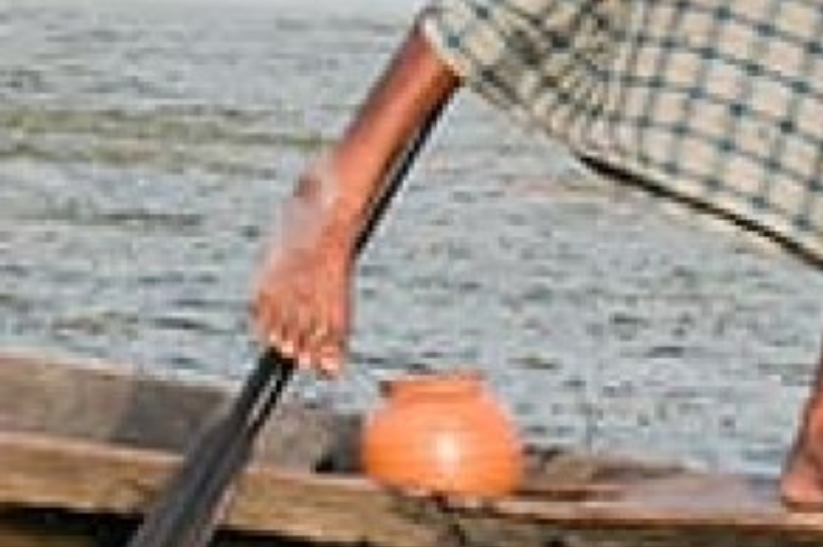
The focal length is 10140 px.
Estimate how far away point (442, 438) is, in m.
11.85
